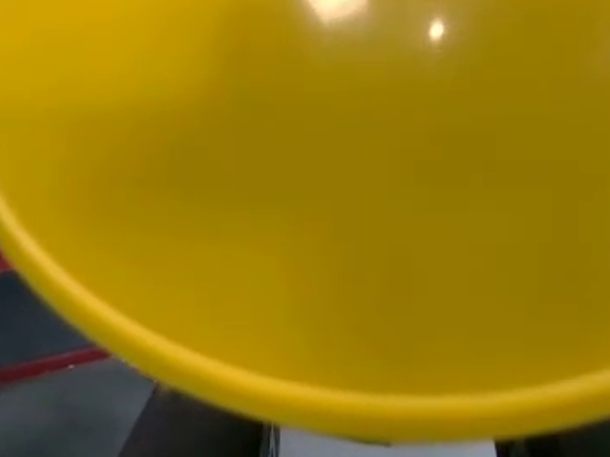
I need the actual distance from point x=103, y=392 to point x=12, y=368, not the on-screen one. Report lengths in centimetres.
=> Straight line: 17.2 cm.
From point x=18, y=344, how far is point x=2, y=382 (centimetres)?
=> Around 9.9 cm, point to point.
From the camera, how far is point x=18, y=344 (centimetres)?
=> Approximately 104.9 cm.
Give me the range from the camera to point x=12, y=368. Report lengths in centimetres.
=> Around 104.8 cm.
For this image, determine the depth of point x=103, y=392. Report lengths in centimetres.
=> Around 112.9 cm.
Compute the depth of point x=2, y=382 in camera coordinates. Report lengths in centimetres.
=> 108.7 cm from the camera.
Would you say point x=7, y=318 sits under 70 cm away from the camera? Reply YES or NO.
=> NO.
